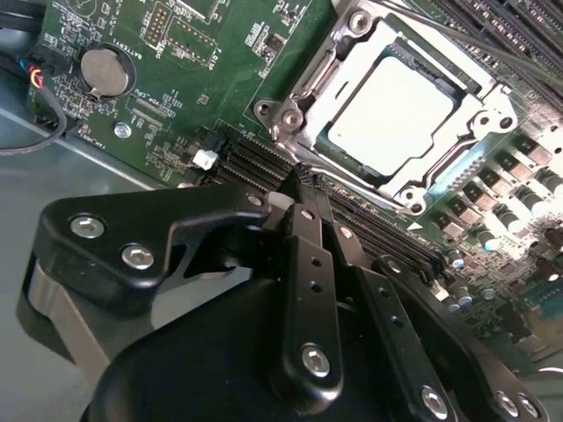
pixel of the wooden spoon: not in frame
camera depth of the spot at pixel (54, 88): 16 cm
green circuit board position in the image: (177, 88)
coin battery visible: yep
